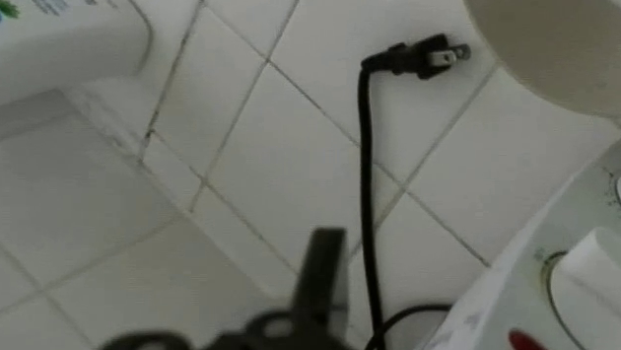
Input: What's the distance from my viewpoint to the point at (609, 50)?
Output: ~11.1 inches
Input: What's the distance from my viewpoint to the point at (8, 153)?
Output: ~19.6 inches
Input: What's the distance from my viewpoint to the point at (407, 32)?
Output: ~14.6 inches
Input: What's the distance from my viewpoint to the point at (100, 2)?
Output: ~18.3 inches
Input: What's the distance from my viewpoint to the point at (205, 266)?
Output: ~19.6 inches
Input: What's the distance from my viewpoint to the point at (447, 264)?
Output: ~16.0 inches
